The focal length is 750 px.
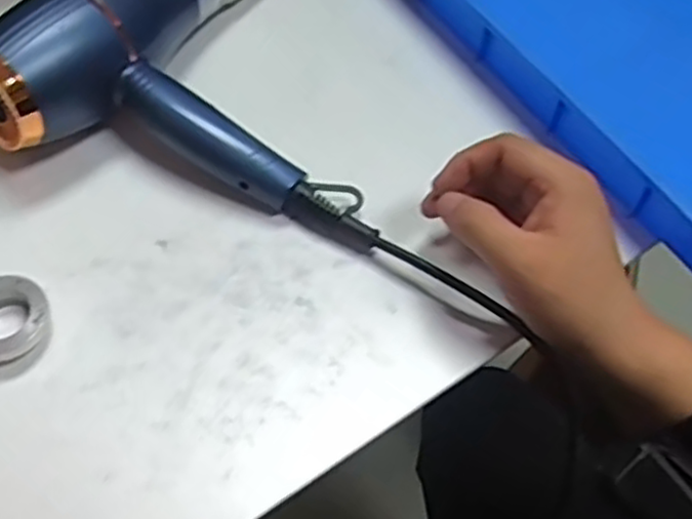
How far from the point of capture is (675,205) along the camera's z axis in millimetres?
812

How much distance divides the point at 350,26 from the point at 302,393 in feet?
1.02

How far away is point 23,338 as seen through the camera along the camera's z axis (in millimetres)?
389

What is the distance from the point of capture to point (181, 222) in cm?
45.8

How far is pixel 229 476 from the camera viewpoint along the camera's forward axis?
368mm

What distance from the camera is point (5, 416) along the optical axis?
0.38 m

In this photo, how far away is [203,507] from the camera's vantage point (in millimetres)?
361

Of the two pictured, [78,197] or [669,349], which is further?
[78,197]

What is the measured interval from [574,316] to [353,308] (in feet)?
0.39

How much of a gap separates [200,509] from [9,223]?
215mm

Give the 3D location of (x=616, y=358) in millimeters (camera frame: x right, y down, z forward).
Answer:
(133, 49, 379)

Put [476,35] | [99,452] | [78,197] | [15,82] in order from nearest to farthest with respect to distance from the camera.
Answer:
[99,452] → [15,82] → [78,197] → [476,35]

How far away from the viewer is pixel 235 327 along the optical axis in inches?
16.34

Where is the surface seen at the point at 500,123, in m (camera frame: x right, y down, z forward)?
(0.108, -0.095, 0.535)

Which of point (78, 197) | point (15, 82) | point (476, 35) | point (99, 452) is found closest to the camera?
point (99, 452)

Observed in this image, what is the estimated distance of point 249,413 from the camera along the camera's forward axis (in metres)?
0.39

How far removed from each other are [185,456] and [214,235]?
14.1cm

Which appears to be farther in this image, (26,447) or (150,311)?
(150,311)

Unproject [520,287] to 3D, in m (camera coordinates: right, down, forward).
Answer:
(0.086, 0.014, 0.376)

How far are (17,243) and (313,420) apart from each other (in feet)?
0.68

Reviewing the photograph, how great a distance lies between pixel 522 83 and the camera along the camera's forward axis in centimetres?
53.5

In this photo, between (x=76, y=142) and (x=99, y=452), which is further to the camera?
(x=76, y=142)

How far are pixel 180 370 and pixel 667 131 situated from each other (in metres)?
0.56
